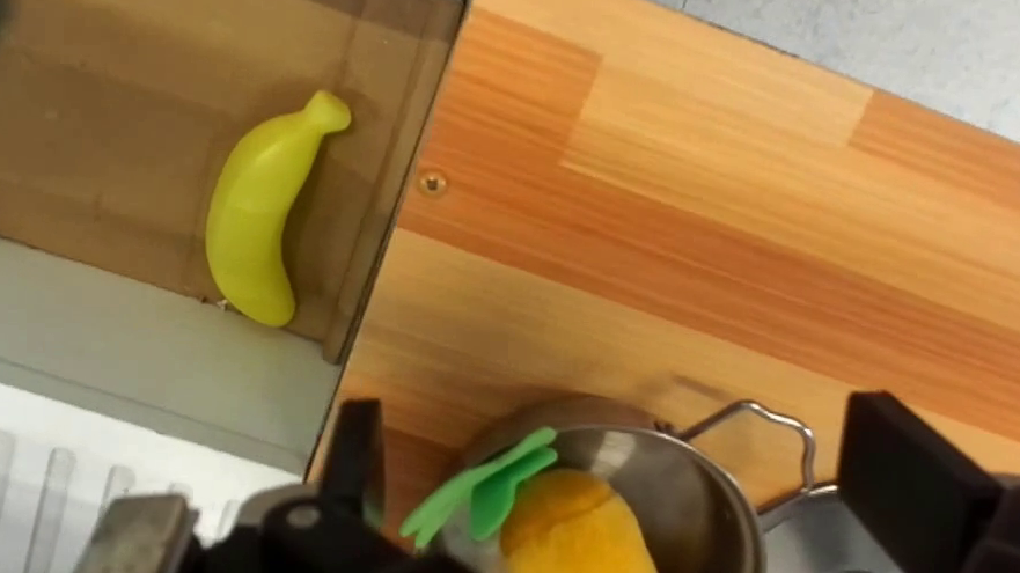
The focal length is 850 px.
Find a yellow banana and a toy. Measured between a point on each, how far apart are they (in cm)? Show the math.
Yellow banana: pixel (263, 212), depth ≈ 32.8 cm
Toy: pixel (584, 548), depth ≈ 24.1 cm
Offset in the image plane ≈ 15.6 cm
Depth offset = 32.8 - 24.1 = 8.7 cm
Straight-line distance = √(offset in the image plane² + depth offset²) = √(15.6² + 8.7²) = 17.9 cm
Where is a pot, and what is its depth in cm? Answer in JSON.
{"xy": [716, 518], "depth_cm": 26.5}
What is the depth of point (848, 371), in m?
0.264
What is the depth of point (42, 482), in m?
0.267
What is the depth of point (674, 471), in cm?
26.5
